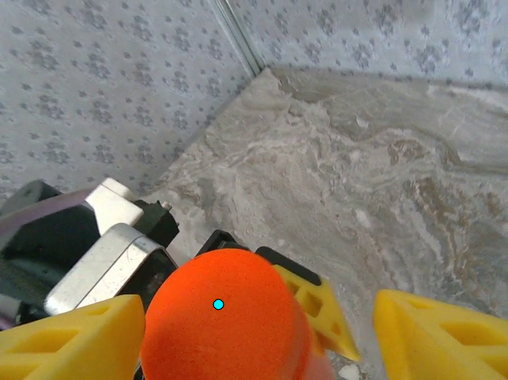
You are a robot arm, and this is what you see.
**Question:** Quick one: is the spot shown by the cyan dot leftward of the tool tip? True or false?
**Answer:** true

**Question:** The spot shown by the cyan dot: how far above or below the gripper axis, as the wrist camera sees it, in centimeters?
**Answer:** up by 0.2 cm

